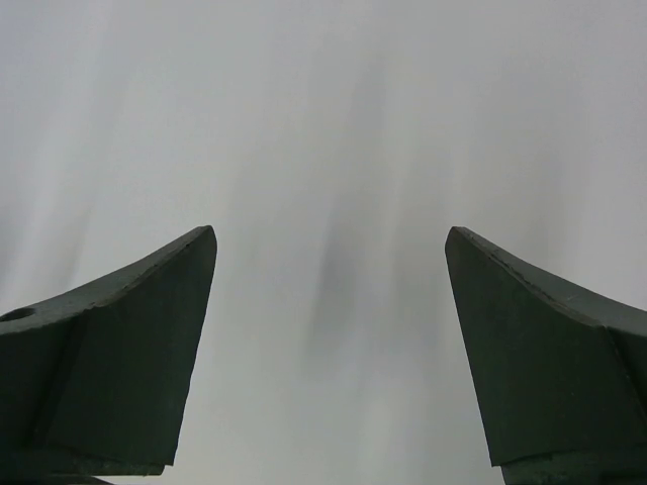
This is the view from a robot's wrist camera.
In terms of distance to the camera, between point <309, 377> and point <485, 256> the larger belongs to point <309, 377>.
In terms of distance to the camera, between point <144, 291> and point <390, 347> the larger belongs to point <390, 347>.
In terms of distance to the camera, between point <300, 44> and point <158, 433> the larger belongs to point <300, 44>.
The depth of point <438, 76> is 27.4 centimeters.
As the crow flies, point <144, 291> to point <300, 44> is 27.4 centimeters.
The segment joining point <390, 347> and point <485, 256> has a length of 13.8 centimeters.
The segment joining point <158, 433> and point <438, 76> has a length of 27.0 centimeters.
